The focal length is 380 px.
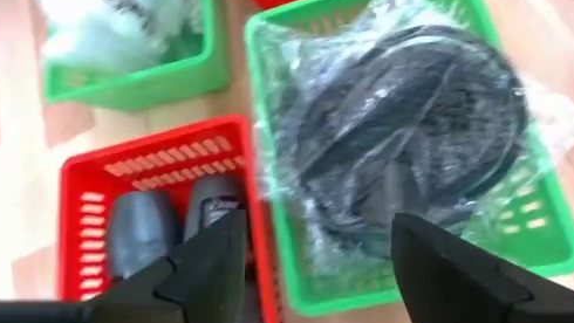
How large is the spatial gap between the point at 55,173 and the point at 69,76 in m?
0.083

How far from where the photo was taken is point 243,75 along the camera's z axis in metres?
0.264

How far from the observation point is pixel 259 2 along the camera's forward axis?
0.229m

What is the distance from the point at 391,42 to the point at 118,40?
169 millimetres

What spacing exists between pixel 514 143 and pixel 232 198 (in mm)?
140

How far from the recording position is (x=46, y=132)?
29.7 centimetres

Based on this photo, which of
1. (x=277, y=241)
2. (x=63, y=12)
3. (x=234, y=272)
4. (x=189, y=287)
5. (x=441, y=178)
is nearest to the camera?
(x=189, y=287)

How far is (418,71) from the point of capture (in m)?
0.148

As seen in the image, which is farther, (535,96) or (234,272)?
(535,96)

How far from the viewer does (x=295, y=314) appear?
0.703 feet

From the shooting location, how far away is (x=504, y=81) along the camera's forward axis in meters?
0.146

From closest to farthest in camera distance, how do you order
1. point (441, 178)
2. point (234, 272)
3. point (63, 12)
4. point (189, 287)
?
point (189, 287), point (234, 272), point (441, 178), point (63, 12)

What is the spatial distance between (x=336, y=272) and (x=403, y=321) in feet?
0.218

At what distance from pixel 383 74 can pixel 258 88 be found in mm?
64

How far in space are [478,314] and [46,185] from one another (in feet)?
1.005

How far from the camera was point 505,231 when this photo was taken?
0.162 metres

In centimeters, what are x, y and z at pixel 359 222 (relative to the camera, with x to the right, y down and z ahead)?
(2.8, 2.4, 14.8)

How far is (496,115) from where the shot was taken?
5.68 inches

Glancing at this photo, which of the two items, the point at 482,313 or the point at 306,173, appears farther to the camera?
the point at 306,173

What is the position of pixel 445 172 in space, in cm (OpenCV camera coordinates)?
(6.0, 0.4, 14.5)

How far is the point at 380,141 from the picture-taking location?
0.149 meters

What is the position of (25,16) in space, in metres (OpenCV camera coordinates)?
(-0.238, -0.132, 0.339)

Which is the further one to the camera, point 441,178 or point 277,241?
point 277,241
